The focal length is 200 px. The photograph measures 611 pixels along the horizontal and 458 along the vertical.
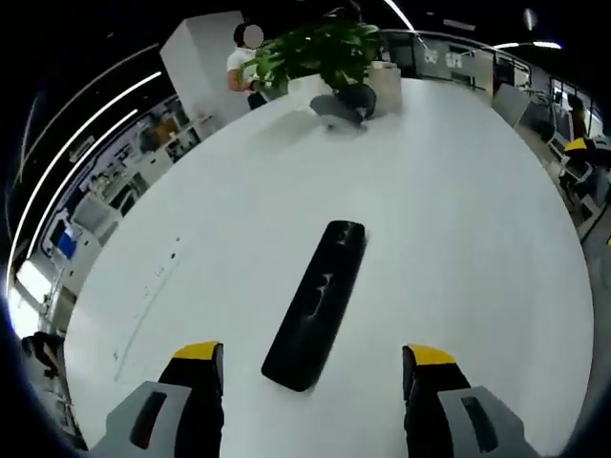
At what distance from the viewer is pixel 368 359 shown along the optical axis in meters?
0.13

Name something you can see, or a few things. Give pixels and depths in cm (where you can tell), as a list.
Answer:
- black remote control (316, 303): 15.4 cm
- white table (458, 239): 16.6 cm
- leafy potted plant (320, 48)

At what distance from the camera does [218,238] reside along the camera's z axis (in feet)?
0.81

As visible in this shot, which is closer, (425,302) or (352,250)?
(425,302)

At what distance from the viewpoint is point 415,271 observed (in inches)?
6.28

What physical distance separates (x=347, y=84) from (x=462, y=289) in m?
0.48

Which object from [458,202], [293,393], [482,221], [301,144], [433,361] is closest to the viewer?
[433,361]

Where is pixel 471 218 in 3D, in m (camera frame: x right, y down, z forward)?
(0.172, -0.029, 0.175)

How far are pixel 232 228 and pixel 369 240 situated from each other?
0.17 metres

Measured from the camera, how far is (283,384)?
11.7cm

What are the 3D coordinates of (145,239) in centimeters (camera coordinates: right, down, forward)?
(-36.2, -1.3, 31.5)

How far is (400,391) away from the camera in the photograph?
106 mm

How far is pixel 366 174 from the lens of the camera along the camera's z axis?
25.8 centimetres

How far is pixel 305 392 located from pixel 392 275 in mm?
119

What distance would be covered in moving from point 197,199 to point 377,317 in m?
0.37

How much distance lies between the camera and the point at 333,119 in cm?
34.2

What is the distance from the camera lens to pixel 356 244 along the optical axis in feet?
0.60

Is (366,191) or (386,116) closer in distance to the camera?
(366,191)
